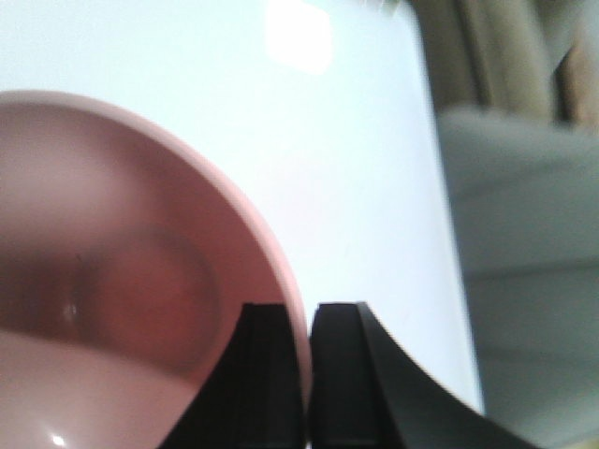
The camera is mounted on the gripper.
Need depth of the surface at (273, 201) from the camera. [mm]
482 mm
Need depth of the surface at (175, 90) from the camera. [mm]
459 mm
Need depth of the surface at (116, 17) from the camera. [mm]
449 mm
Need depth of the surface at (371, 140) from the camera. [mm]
599 mm
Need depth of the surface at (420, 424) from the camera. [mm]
67 mm
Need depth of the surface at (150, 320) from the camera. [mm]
160 mm
